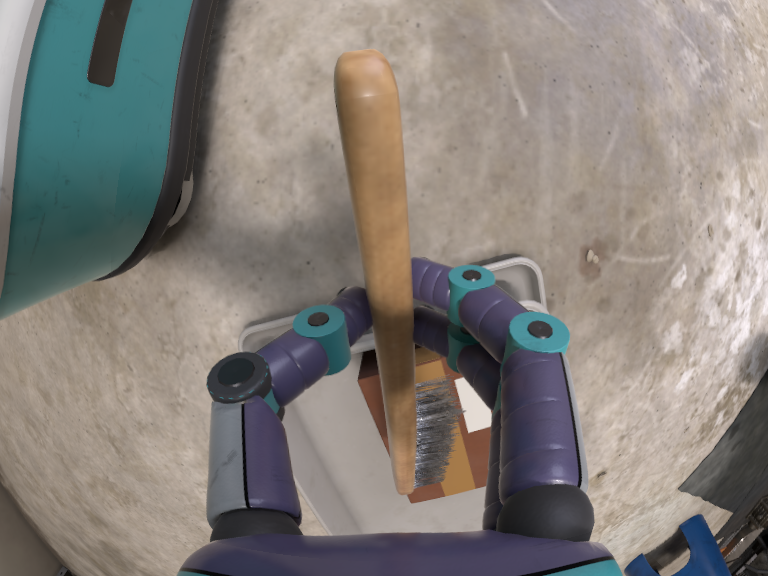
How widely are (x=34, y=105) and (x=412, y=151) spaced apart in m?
0.283

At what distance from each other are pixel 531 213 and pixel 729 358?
0.440 meters

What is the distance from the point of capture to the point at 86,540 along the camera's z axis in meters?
0.582

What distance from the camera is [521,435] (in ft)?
0.172

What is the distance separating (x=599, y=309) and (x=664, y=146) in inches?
7.98

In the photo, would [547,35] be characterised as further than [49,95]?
Yes

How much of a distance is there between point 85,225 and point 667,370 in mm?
613

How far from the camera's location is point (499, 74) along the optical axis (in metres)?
0.269

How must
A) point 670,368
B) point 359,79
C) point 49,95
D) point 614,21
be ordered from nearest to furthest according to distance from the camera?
point 359,79
point 49,95
point 614,21
point 670,368

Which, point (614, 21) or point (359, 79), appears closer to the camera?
point (359, 79)

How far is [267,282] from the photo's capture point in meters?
0.332

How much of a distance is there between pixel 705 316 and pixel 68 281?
2.212ft

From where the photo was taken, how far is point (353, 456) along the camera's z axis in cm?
38.3

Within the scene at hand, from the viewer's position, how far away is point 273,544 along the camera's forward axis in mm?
39

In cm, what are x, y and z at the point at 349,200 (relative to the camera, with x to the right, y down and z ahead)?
(-3.1, -7.9, 30.8)

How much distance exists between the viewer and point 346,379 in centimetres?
35.2

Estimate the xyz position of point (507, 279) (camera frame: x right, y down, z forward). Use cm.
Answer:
(11.9, -0.8, 32.2)

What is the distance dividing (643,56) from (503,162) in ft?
0.756

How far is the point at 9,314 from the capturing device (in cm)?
13.1

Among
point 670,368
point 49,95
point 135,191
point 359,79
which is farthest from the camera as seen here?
point 670,368

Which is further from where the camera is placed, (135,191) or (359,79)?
(135,191)

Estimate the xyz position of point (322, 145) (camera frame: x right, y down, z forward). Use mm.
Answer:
(-56, -129, 294)

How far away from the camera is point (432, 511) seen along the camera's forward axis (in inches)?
16.13
